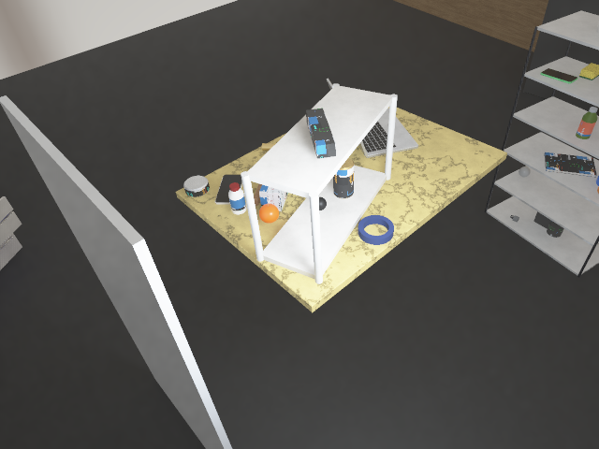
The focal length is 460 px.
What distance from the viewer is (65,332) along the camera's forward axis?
226.8cm

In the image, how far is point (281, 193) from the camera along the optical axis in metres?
1.465

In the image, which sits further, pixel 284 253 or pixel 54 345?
pixel 54 345

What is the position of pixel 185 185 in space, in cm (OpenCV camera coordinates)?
(-39.0, -13.3, 157.2)

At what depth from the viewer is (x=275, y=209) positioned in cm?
142.8

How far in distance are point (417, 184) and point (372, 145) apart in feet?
0.875

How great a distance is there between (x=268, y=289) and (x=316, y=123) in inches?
52.35

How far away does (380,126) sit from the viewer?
5.927 feet

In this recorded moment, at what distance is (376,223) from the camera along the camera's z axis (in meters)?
1.416

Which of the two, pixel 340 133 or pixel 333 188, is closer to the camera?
pixel 340 133

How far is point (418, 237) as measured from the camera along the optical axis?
8.474ft

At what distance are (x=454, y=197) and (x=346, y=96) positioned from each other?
0.489 metres

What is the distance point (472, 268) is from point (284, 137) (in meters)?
1.549

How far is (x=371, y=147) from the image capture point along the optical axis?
170.5 centimetres

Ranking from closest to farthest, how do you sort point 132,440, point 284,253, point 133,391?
point 284,253 → point 132,440 → point 133,391

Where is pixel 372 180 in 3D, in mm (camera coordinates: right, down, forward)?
(246, -150, 1552)

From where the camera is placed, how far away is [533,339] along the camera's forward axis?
206.5 centimetres
